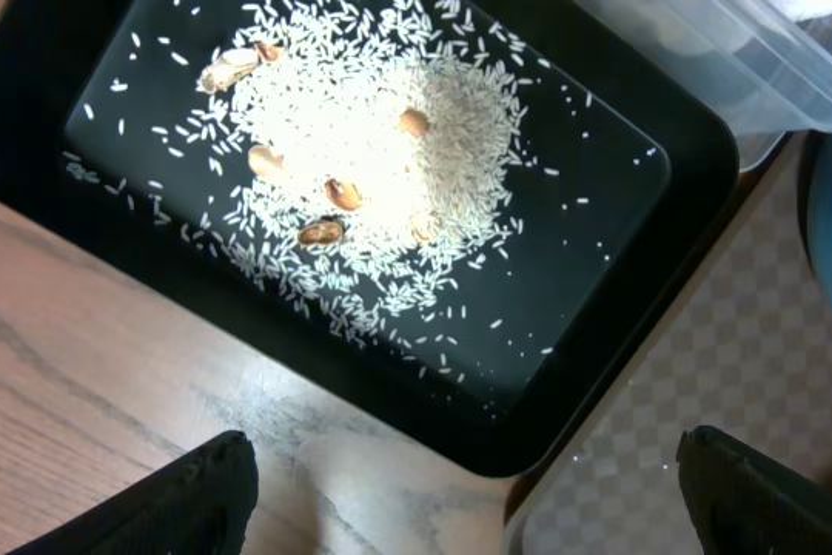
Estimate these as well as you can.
Question: From the wrist camera view, how far is the black tray at [575, 298] from the fingertips? Answer in cm.
Answer: 17.2 cm

